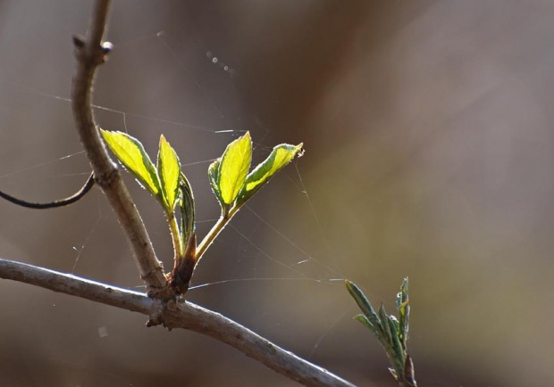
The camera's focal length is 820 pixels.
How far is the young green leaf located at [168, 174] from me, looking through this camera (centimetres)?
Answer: 17.5
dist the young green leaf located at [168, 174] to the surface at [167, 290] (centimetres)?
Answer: 2.5
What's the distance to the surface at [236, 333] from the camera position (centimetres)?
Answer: 16.8
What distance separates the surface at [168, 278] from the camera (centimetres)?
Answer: 17.7
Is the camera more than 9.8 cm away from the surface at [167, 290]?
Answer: Yes
